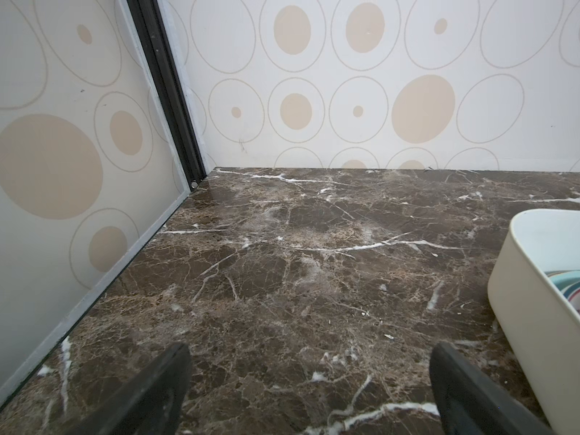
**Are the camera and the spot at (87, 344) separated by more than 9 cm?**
Yes

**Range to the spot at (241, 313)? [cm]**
Approximately 23.8 cm

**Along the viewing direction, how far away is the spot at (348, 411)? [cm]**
Approximately 16.8 cm

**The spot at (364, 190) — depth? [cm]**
Approximately 39.7 cm

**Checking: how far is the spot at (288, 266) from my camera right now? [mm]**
Approximately 280 mm

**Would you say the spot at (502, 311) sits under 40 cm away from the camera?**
Yes

